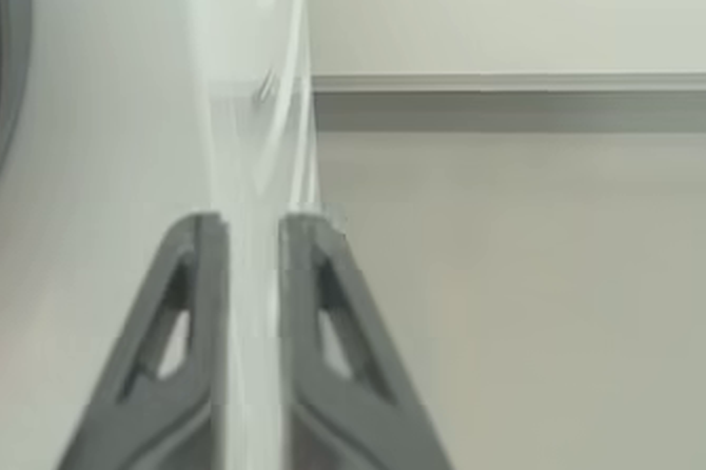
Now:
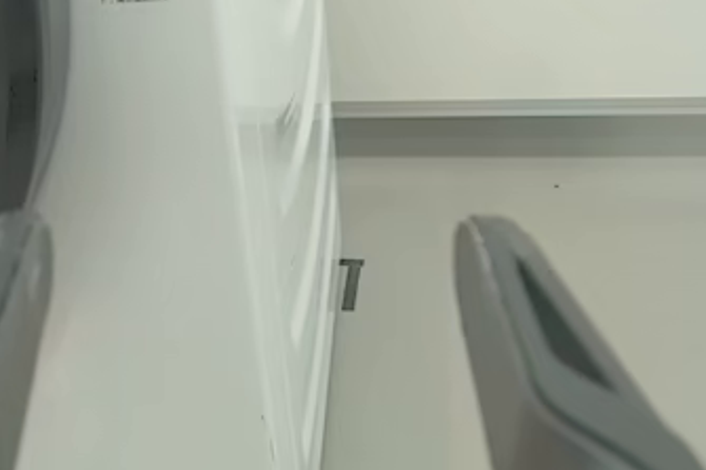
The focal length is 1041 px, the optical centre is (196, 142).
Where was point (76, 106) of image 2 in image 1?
[41, 82]
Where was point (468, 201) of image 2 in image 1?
[450, 178]
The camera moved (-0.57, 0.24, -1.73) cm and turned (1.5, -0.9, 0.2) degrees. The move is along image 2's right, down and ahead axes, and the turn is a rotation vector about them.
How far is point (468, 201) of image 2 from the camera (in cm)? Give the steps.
In image 1: (450, 178)
Lens distortion: small
Without the rotation = (450, 178) rotated by (-1.5, 0.9, -0.2) degrees = (468, 205)
Disparity in y = 205 - 201 = 4 px, too small to triangulate
Depth by eye: about 100.5 cm
